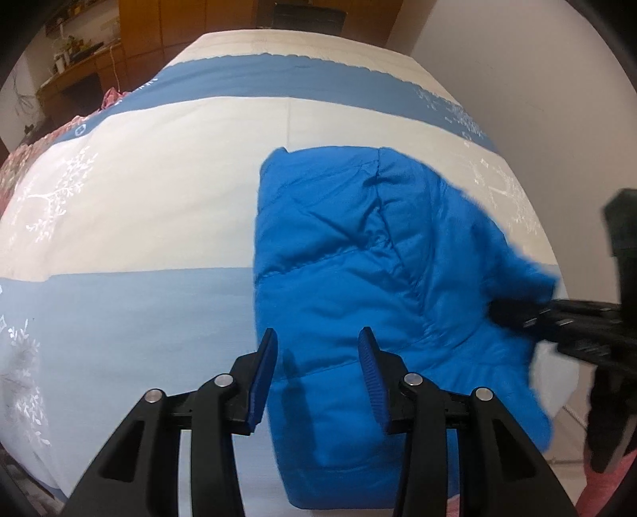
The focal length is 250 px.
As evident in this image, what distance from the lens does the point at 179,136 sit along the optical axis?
0.279m

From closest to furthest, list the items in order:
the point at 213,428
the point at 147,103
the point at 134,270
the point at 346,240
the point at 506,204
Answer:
the point at 213,428
the point at 346,240
the point at 134,270
the point at 147,103
the point at 506,204

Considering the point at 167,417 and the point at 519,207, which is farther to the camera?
the point at 519,207

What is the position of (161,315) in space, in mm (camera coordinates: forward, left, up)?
(194, 147, -42)

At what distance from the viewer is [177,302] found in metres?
0.202

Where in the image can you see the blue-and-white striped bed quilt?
(159, 198)

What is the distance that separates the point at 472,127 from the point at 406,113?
0.282 metres

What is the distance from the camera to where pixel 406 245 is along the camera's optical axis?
0.512 feet

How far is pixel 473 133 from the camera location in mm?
495

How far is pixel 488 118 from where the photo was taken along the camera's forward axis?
52.3 centimetres

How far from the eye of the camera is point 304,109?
0.353 meters

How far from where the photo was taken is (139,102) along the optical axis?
0.986ft

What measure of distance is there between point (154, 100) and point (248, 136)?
259 mm

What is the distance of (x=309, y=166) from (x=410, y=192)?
0.275 ft

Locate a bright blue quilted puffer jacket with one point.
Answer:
(358, 278)

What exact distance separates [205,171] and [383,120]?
334 millimetres

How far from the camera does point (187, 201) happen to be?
24.3 cm

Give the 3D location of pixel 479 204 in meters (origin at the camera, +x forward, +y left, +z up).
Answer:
(0.357, -0.284, 0.119)

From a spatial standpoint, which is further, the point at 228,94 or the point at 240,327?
the point at 228,94
